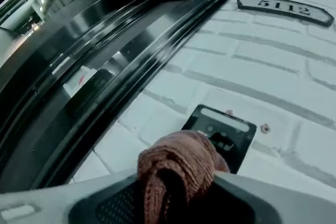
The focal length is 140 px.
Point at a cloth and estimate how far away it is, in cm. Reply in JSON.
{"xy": [176, 177], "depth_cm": 6.7}
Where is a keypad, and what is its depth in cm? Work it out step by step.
Location: (228, 130)
Endpoints: (186, 122), (247, 150)
Apparent size = √((247 - 186)² + (150 - 122)²) = 67 px
Actual size ≈ 6.9 cm
Depth = focal length · actual size / apparent size = 140 · 6.9 / 67 = 14.4 cm
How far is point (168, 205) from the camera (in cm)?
6.8
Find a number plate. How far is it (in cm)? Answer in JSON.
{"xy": [284, 8], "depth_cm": 27.3}
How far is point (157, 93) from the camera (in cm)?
22.9
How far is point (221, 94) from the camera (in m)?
0.193
